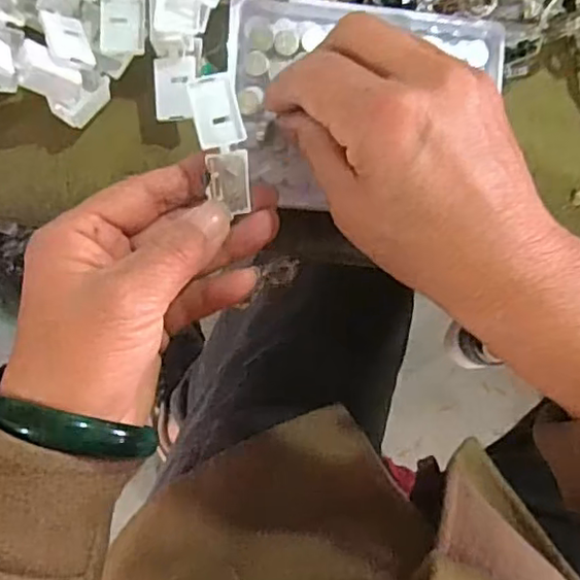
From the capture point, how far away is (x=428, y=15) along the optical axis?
0.31 metres

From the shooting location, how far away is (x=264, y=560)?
0.34 metres

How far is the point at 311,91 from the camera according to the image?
0.815ft

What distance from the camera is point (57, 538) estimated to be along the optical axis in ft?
0.75

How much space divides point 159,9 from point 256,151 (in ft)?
0.23

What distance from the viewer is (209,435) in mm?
452

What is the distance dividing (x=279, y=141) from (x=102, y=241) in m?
0.10

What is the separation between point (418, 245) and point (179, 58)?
5.48 inches

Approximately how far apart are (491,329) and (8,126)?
0.23m

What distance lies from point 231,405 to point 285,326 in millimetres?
72

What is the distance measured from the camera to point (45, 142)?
0.985 feet

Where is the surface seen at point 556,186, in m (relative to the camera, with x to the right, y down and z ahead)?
(0.133, -0.050, 0.335)

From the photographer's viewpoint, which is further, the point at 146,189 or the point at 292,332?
the point at 292,332

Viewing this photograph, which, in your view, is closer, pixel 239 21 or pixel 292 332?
pixel 239 21

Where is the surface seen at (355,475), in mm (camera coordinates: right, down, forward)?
(42, 121, 403)

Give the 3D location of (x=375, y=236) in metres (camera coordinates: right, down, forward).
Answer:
(0.033, -0.020, 0.252)

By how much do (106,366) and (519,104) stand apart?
24.2 cm

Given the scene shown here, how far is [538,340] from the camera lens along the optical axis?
0.24 meters

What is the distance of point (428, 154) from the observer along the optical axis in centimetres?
23.0

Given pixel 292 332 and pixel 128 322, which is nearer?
pixel 128 322

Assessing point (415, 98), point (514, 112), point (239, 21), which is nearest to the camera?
point (415, 98)

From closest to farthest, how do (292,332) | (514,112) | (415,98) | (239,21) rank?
(415,98) < (239,21) < (514,112) < (292,332)

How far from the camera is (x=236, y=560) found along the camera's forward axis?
1.134 ft
